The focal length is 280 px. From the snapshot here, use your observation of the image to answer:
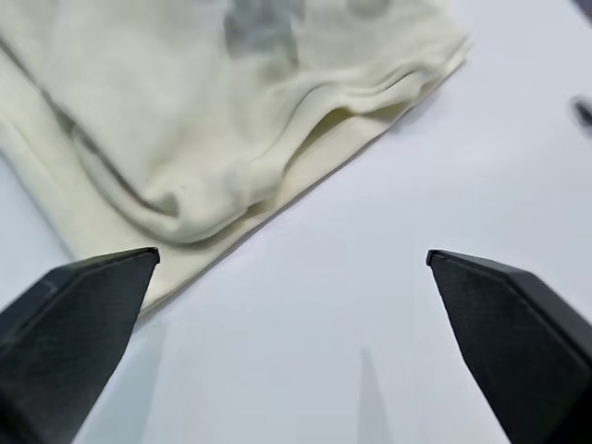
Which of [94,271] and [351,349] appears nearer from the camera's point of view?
[94,271]

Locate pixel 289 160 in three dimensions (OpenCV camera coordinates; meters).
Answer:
(-0.004, -0.045, 0.165)

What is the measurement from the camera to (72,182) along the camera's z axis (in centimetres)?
13.6

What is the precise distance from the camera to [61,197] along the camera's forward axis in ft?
0.43

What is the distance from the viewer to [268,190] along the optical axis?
147 mm

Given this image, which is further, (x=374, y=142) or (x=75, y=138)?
(x=374, y=142)

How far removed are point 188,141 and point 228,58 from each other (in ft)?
0.22

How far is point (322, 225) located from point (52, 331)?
0.13 metres

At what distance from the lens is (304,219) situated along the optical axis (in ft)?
0.53

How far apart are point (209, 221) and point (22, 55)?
0.14 meters

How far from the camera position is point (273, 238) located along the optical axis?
0.503ft

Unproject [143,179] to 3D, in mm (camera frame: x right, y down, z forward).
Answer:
(-73, -28, 136)

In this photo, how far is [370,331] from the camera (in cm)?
14.6

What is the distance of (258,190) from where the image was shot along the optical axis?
0.14 m

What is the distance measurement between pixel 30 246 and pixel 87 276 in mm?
90

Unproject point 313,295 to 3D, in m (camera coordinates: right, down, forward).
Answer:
(0.009, 0.030, 0.147)

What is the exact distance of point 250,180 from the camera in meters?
0.14

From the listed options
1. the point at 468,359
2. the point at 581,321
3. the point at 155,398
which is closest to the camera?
the point at 581,321

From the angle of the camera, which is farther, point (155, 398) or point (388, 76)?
point (388, 76)

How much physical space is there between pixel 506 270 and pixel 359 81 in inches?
6.47

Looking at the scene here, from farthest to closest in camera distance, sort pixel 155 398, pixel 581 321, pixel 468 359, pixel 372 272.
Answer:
1. pixel 372 272
2. pixel 155 398
3. pixel 468 359
4. pixel 581 321

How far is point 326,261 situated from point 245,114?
9.9 cm

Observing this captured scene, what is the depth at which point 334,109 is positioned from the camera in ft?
0.58
